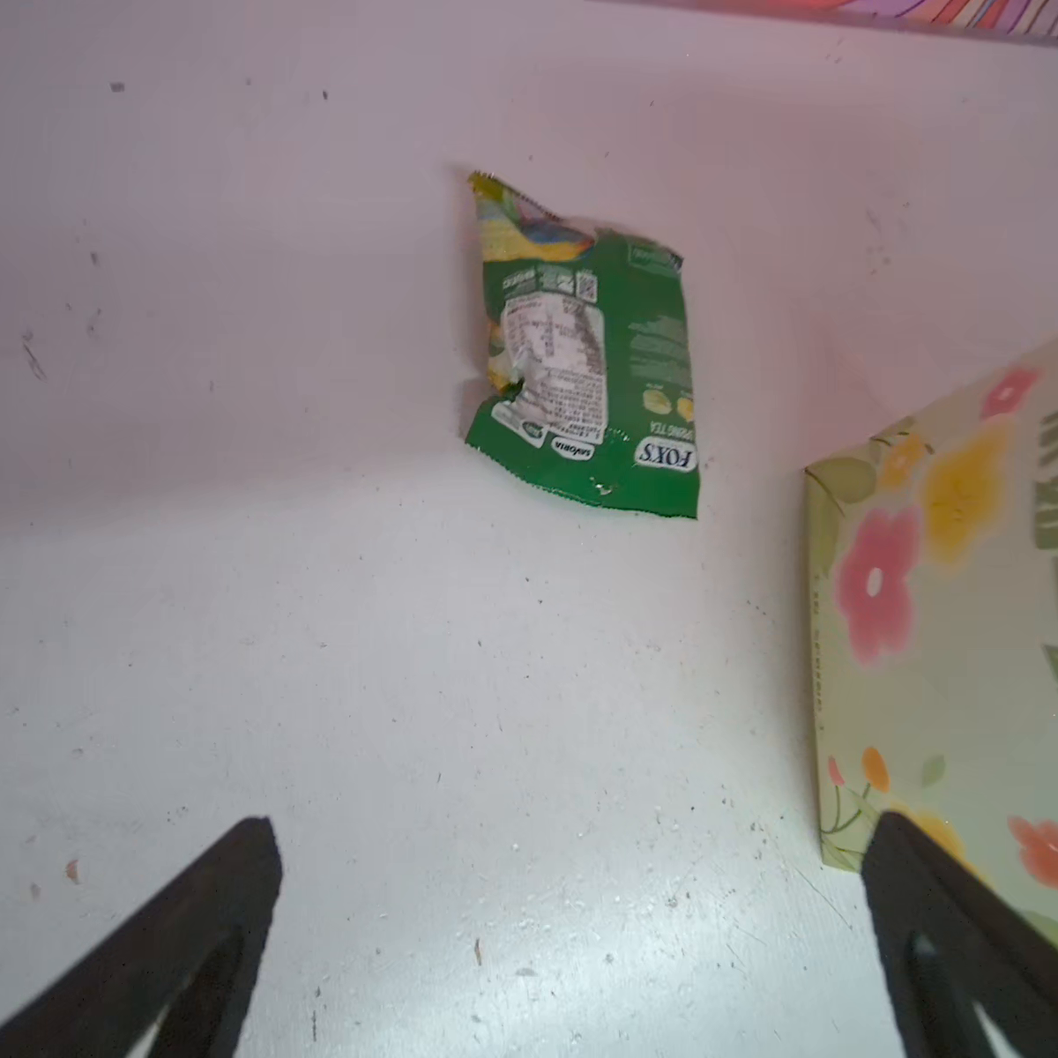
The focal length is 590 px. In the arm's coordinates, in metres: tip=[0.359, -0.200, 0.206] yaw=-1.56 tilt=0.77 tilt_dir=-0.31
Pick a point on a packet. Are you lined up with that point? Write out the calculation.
Packet: pixel (587, 416)
Going straight down, the gripper lands at: (434, 746)
Error right in the picture ≈ 0.061 m
Error up in the picture ≈ 0.140 m
Picture right, in the arm's axes = (cos(yaw), sin(yaw)) = (cos(-1.56), sin(-1.56)) = (0.011, -1.000)
Picture up, in the arm's axes = (-sin(yaw), cos(yaw)) = (1.000, 0.011)
Move = error right × picture right + error up × picture up = 0.061 × (0.011, -1.000) + 0.140 × (1.000, 0.011) = (0.141, -0.059) m
New position = tip + move = (0.359, -0.200) + (0.141, -0.059) = (0.500, -0.259) m
Distance to move = √(0.141² + (-0.059)²) = 0.153 m
Lined up (within 0.02 m)? 0.153 ≥ 0.02, so no
